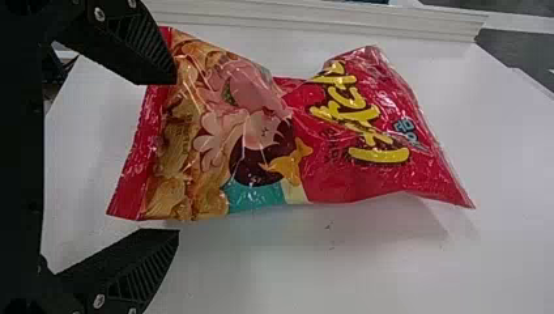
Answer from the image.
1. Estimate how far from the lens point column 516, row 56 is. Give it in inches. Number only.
101.6
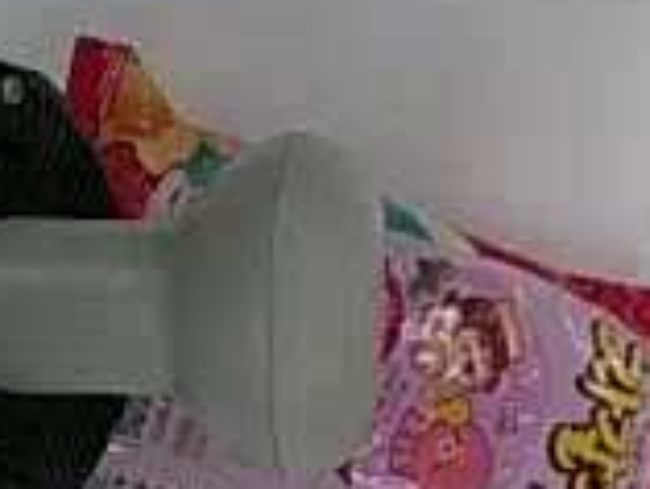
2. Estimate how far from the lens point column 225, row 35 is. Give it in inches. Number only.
11.5
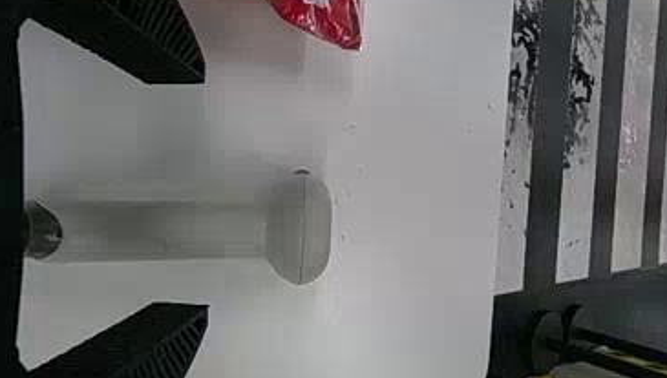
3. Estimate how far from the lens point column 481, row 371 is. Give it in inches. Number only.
16.9
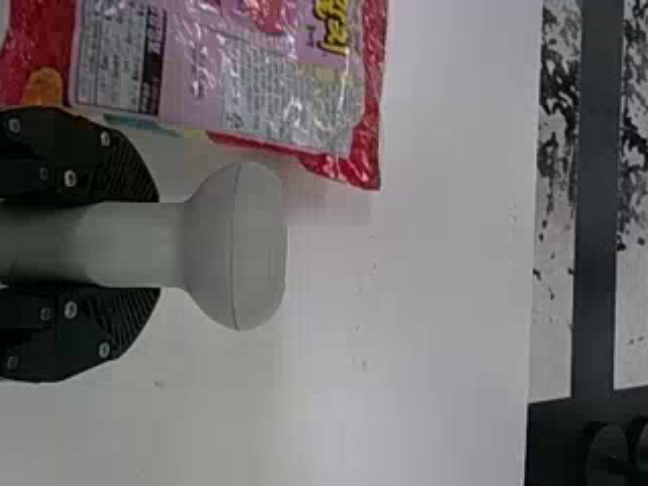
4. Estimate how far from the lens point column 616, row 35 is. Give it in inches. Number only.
80.8
